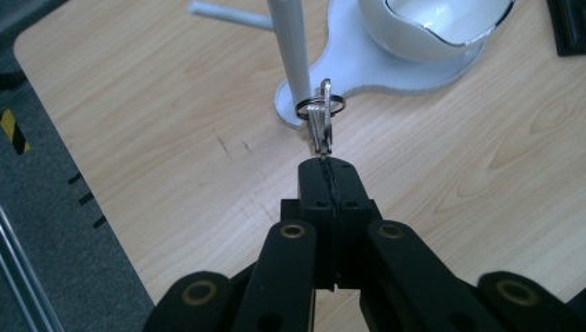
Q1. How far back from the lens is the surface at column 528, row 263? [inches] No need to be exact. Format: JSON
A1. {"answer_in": 11}

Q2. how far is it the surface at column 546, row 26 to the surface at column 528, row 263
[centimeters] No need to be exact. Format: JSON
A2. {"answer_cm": 25}

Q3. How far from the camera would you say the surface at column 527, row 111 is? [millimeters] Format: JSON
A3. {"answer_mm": 301}

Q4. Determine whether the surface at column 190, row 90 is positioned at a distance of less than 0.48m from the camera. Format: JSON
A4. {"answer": true}

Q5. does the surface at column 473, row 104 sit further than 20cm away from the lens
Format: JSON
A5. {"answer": true}

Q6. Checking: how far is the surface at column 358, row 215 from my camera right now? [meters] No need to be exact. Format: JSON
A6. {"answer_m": 0.08}

